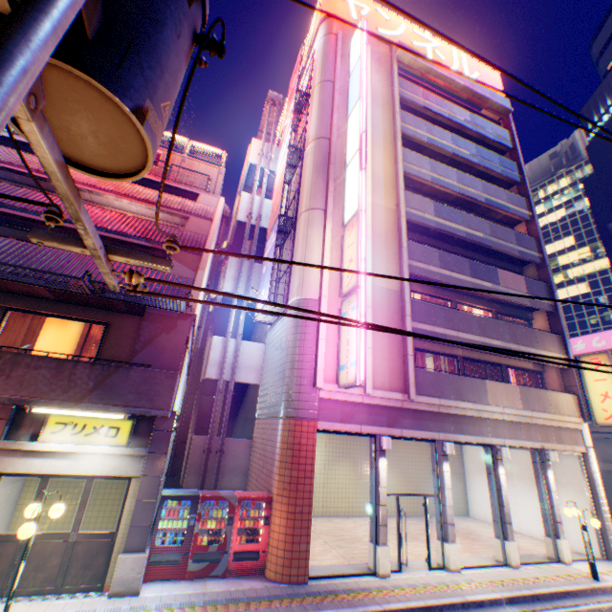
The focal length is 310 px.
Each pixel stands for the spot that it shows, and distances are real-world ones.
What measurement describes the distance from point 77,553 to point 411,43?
104ft

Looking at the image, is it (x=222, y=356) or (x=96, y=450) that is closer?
(x=96, y=450)

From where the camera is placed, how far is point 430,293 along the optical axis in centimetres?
1630

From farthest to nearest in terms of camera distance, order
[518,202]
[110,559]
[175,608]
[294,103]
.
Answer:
[518,202] > [294,103] > [110,559] > [175,608]

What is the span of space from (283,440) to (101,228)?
10.3 metres

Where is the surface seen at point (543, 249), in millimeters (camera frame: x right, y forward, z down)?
(14585, 18781, -3492)

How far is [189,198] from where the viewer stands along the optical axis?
18766 mm

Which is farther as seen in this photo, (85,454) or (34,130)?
(85,454)

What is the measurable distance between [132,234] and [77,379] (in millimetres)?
6180

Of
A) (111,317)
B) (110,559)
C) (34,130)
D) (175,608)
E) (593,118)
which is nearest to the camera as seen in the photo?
(34,130)

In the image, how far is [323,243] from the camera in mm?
13180

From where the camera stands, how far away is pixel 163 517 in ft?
30.9

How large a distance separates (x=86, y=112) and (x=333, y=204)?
13424mm

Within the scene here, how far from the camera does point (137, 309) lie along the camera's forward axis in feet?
32.0

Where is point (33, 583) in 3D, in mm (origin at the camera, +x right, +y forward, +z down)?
(-6477, 7285, 6614)

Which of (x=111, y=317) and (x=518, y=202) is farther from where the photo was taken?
(x=518, y=202)

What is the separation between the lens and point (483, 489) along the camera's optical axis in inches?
752

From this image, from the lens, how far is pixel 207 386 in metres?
23.3

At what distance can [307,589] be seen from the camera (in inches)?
340

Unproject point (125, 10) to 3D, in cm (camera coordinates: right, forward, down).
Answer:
(-100, 169, -164)

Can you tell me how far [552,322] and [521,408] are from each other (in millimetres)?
6460

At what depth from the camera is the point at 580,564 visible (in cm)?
1236

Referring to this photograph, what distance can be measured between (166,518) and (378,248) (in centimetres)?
1291
